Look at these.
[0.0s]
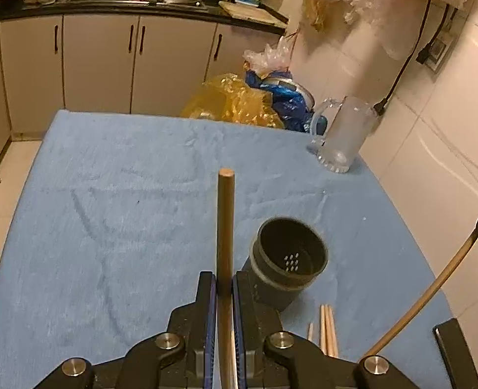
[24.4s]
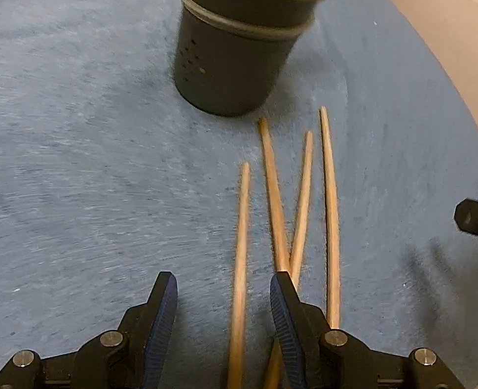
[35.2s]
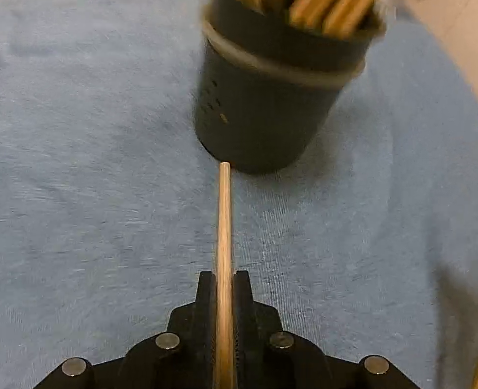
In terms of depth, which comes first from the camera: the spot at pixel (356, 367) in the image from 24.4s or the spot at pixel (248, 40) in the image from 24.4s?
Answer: The spot at pixel (356, 367) in the image from 24.4s
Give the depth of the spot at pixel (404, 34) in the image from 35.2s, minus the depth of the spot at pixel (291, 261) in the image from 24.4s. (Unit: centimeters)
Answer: 16.9 cm
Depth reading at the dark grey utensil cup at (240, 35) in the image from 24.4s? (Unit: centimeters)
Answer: 15.1 cm
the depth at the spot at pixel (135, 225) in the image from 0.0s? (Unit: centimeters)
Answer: 39.1 cm
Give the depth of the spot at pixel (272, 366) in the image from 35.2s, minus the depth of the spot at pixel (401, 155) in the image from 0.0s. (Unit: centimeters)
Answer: -66.1 cm
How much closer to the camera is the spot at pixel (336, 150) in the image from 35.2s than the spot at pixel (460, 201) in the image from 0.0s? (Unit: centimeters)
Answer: 35.7 cm
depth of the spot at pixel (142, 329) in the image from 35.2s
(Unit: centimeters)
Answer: 12.0 cm
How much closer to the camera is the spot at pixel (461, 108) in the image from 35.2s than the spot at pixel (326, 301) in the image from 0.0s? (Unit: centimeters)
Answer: 10.6 cm
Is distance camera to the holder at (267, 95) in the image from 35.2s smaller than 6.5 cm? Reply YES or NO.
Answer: NO
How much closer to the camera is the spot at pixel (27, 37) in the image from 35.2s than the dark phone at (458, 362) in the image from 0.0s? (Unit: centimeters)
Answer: 15.0 cm
